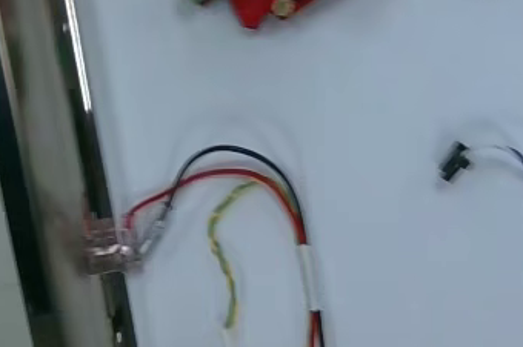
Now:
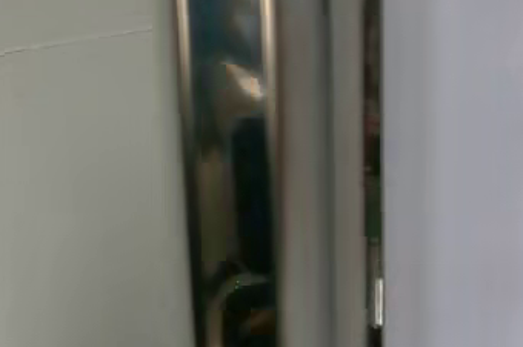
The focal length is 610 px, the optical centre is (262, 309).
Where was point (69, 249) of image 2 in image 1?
out of view
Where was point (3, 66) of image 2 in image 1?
out of view
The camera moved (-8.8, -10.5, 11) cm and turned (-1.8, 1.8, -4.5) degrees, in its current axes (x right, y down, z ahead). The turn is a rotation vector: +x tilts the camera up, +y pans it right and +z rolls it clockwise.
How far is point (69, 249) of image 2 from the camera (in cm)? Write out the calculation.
Same point in image 1: out of view, so can't triangulate
Depth ≈ 11.0 cm
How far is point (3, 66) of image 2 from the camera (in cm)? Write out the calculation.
Same point in image 1: out of view, so can't triangulate
Depth ≈ 10.4 cm
